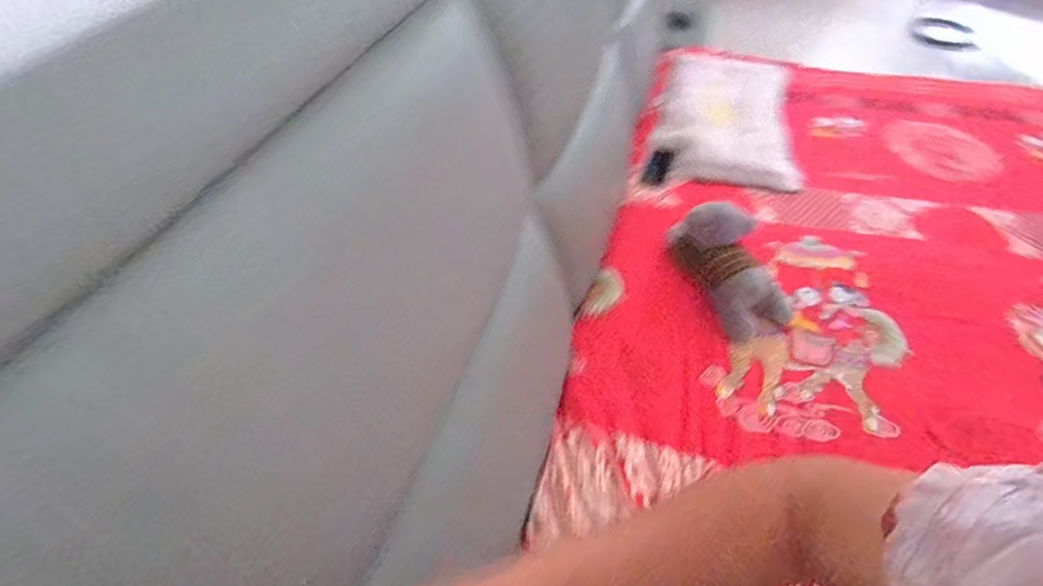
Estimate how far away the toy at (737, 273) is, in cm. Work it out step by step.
Opposite edges: (699, 204), (754, 338)
Physical size ~ 30.1 cm
Size in pixels = sqrt((754 - 699)**2 + (338 - 204)**2) = 145 px
Focal length ~ 510 px
Depth = focal length * physical size / size in pixels = 510 * 30.1 / 145 = 105.9 cm
